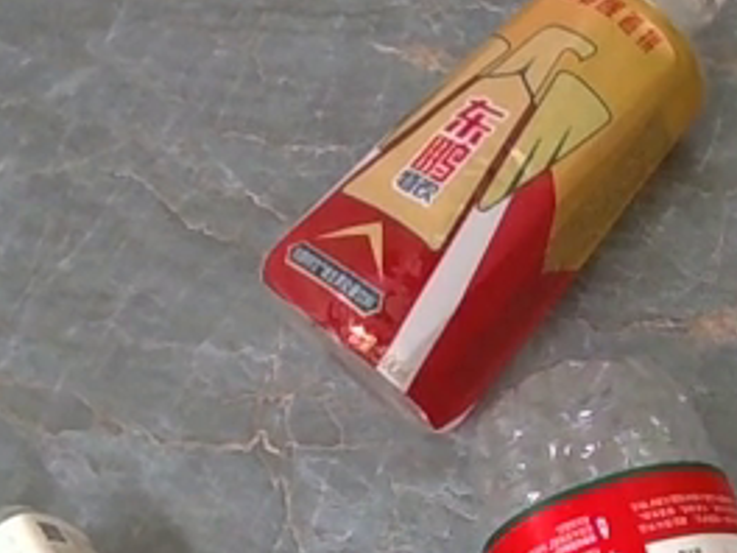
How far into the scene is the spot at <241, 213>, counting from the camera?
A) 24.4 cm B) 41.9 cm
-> B
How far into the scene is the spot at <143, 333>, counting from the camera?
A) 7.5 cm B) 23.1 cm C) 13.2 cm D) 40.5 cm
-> D
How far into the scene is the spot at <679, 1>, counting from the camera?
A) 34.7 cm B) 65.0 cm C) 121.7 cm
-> A
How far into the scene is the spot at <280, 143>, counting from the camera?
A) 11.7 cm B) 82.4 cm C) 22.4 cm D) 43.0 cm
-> D
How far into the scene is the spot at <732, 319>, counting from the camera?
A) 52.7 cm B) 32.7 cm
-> B
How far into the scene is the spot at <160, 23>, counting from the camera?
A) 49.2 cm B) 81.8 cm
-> A
